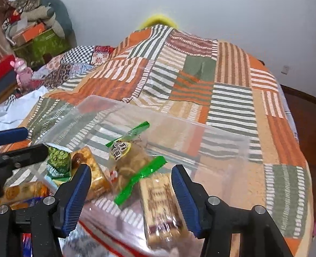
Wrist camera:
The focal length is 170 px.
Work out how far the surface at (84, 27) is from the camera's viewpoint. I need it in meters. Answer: 1.318
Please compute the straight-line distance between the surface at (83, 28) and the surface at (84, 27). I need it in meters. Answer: 0.011
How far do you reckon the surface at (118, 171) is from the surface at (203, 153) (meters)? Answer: 0.149
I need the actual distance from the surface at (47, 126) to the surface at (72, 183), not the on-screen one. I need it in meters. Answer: 0.274
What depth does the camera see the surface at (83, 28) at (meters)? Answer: 1.323
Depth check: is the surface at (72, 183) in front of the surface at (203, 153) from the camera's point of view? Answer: Yes
